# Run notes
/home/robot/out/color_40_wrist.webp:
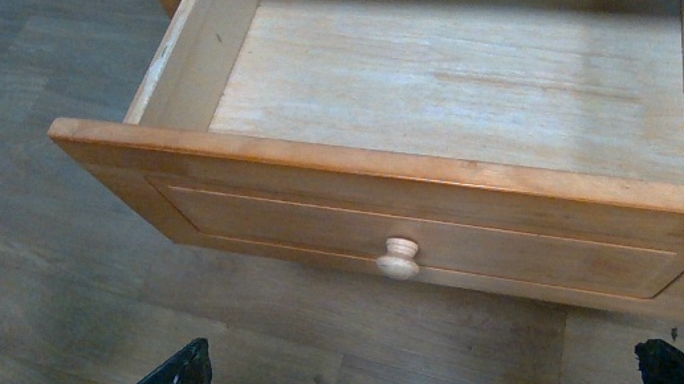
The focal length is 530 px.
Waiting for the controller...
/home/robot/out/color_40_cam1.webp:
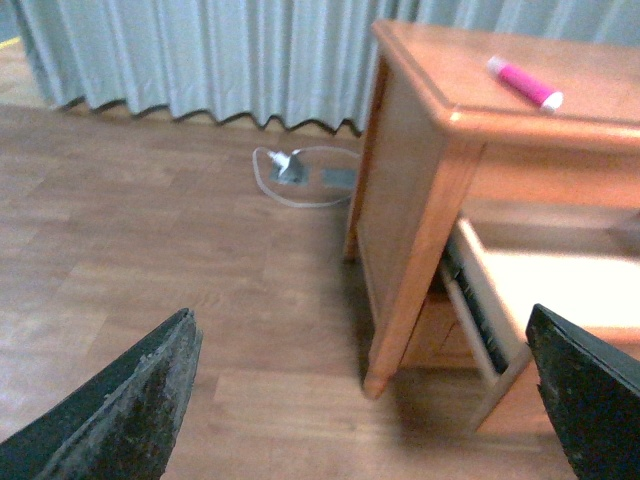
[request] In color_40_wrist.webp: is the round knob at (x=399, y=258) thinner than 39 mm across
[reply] yes
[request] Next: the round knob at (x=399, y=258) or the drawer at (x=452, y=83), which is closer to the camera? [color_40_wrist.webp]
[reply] the round knob
